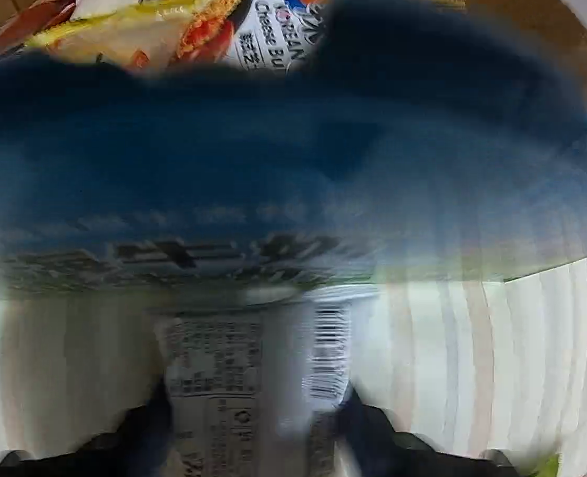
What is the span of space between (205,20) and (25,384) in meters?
0.169

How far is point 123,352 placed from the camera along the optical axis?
10.3 centimetres

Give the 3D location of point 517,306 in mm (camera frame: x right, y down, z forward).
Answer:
(110, 27, 128)

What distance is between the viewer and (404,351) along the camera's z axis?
0.116 m

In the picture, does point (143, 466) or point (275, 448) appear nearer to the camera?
point (143, 466)

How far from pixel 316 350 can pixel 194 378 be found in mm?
37

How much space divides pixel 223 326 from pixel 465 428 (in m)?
0.115

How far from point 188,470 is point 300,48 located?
159 millimetres

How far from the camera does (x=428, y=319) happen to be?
0.394ft

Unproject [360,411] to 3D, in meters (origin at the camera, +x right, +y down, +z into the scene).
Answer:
(0.022, 0.051, 0.087)

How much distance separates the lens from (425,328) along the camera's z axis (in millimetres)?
119

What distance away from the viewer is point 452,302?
12.3 centimetres

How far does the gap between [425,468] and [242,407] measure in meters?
0.056

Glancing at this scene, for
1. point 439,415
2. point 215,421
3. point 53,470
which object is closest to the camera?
point 53,470

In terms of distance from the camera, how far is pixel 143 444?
0.066 m

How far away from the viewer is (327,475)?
0.289ft

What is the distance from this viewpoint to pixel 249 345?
0.088 metres

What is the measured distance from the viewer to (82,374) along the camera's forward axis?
0.317 feet

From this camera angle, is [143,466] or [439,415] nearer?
[143,466]

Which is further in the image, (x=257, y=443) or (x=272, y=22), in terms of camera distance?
(x=272, y=22)

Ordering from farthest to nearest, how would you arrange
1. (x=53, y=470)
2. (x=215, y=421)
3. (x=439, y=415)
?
1. (x=439, y=415)
2. (x=215, y=421)
3. (x=53, y=470)

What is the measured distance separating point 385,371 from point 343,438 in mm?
37

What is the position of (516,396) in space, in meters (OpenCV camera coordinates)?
(0.113, 0.069, 0.117)
